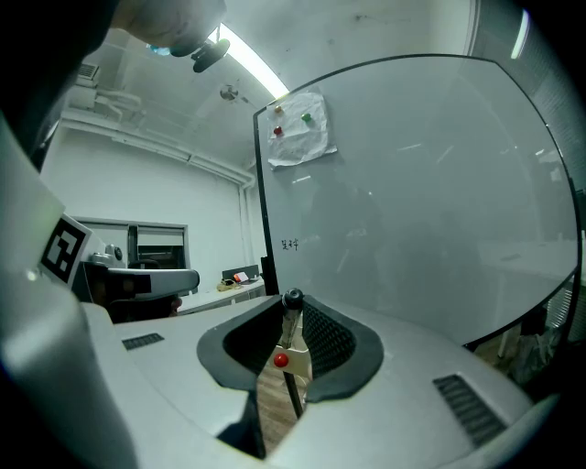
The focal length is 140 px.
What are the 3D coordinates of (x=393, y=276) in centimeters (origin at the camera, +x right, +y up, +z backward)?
(20.8, -9.2, -24.4)

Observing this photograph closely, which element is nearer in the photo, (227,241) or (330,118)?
(330,118)

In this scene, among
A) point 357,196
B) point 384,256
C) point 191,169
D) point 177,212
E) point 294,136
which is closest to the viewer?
point 384,256

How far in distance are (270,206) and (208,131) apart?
296.2cm

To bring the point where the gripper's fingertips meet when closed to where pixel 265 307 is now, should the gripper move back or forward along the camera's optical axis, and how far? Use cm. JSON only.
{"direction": "back", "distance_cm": 2.0}

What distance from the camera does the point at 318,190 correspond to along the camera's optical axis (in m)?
0.326

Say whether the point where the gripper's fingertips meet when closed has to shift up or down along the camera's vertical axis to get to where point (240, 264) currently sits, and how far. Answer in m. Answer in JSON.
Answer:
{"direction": "down", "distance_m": 0.577}

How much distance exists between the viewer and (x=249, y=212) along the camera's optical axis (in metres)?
2.938

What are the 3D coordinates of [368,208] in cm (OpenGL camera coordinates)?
(16.2, 5.0, -27.3)

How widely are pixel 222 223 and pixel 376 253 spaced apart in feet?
8.706

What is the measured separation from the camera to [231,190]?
108.72 inches

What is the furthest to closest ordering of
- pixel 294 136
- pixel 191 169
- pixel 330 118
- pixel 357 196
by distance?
pixel 191 169, pixel 294 136, pixel 330 118, pixel 357 196

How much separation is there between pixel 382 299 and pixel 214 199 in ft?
9.307

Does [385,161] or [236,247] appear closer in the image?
[385,161]

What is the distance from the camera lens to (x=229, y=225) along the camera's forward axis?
255.0 centimetres

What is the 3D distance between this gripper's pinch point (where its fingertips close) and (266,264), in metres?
0.284

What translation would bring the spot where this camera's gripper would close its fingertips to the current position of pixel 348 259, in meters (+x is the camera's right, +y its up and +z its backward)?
(0.129, -0.009, -0.183)

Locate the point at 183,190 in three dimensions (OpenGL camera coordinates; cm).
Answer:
(-183.8, 70.0, -191.7)

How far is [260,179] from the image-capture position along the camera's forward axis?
0.414 meters

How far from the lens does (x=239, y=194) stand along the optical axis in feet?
9.521

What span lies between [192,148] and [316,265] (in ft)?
8.591

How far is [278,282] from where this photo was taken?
36.8 centimetres

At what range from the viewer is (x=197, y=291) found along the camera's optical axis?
1.659 meters

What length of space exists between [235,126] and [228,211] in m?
1.683

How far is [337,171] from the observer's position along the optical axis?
1.003 ft

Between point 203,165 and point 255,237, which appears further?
point 255,237

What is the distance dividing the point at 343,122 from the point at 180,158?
2581 millimetres
